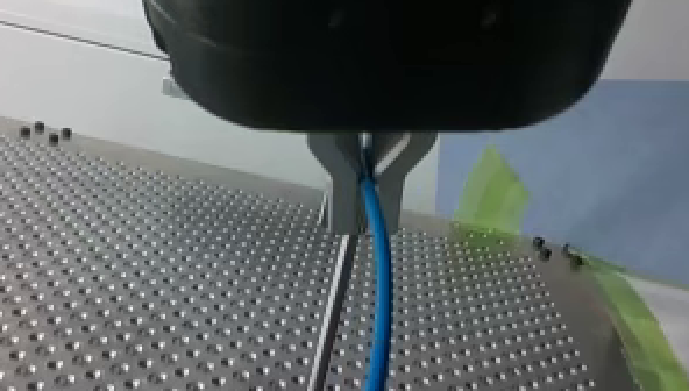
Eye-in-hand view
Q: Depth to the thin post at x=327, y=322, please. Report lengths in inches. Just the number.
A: 13.3
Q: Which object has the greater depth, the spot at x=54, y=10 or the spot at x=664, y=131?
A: spot at x=54, y=10
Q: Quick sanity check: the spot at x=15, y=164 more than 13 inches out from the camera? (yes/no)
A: yes
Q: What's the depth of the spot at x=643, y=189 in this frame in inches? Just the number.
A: 38.0
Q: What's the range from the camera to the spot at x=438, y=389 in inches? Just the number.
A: 16.2
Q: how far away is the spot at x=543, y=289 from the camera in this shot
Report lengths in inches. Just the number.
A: 23.8
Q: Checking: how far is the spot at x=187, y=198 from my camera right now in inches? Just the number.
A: 24.6
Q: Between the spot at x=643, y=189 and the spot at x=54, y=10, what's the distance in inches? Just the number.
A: 41.2
